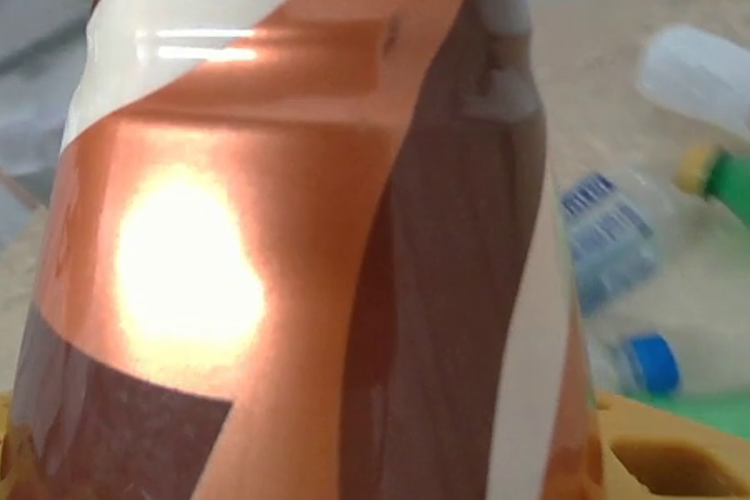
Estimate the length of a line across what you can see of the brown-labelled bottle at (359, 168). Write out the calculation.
True size ~ 4.7 cm
Endpoints: (59, 168), (547, 168)
Size in pixels = 547 - 59 = 488 px
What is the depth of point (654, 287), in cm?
38.7
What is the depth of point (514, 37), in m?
0.063
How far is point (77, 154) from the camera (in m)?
0.063
